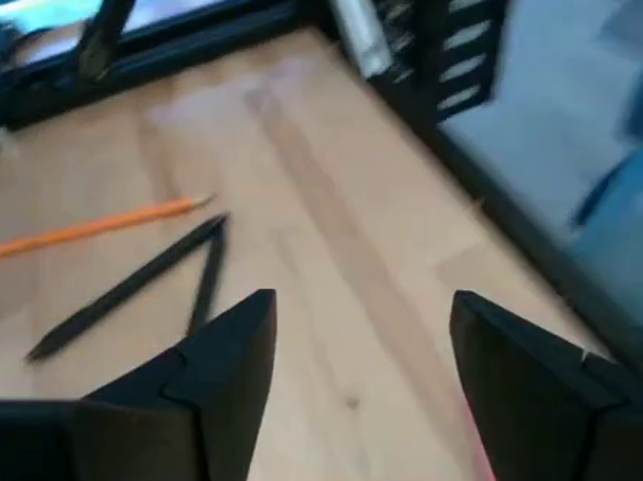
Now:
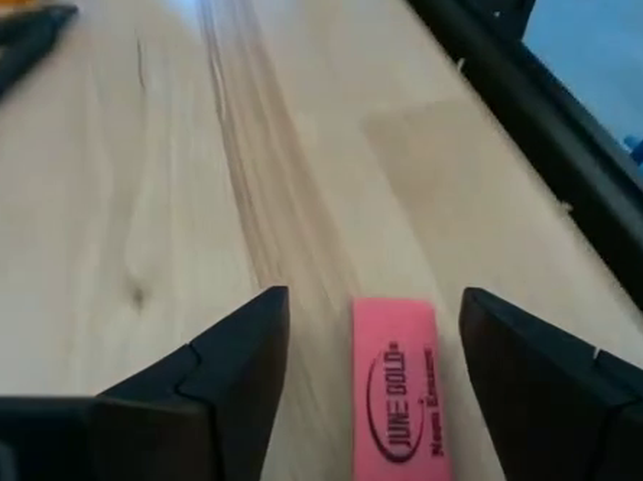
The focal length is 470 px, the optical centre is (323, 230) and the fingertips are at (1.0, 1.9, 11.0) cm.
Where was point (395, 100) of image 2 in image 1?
[446, 245]
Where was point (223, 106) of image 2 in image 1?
[348, 275]
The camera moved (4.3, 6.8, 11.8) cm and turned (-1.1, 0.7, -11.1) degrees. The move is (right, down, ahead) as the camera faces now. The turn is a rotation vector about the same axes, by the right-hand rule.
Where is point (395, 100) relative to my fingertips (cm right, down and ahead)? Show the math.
Match in image 1: (446, 245)
Lens distortion: small
With the camera's turn undone = (446, 245) rotated by (1.1, -0.7, 11.1) degrees = (436, 259)
Parallax in y = 259 − 100 = 159 px
Pixels from centre = 259 − 230 = 29 px
Depth = (focal length × move down − pixels from centre × move ahead) / parallax = (470 × 6.8 − 29 × 11.8) / 159 = (3196 − 342.2) / 159 = 2853.8 / 159 = 17.9 cm
Right of the camera = (x − centre x) × depth / focal length = (395 − 323) × 17.9 / 470 = 2.7 cm
Down from the camera = (y − centre y) × depth / focal length = (100 − 230) × 17.9 / 470 = -5.0 cm
From the fingertips = (right, down, depth) − fingertips = (2.7, -5.0, 17.9) − (1.0, 1.9, 11.0) = (1.7, -6.9, 6.9) cm
Between the fingers? no
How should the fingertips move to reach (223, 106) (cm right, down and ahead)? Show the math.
Match in image 1: (348, 275)
Lens distortion: small
With the camera's turn undone = (348, 275) rotated by (1.1, -0.7, 11.1) degrees = (334, 269)
Parallax in y = 269 − 106 = 163 px
Pixels from centre = 269 − 230 = 39 px
Depth = (focal length × move down − pixels from centre × move ahead) / parallax = (470 × 6.8 − 39 × 11.8) / 163 = (3196 − 460.2) / 163 = 2735.8 / 163 = 16.8 cm
Right of the camera = (x − centre x) × depth / focal length = (223 − 323) × 16.8 / 470 = -3.6 cm
Down from the camera = (y − centre y) × depth / focal length = (106 − 230) × 16.8 / 470 = -4.4 cm
From the fingertips = (right, down, depth) − fingertips = (-3.6, -4.4, 16.8) − (1.0, 1.9, 11.0) = (-4.6, -6.3, 5.8) cm
Between the fingers? no
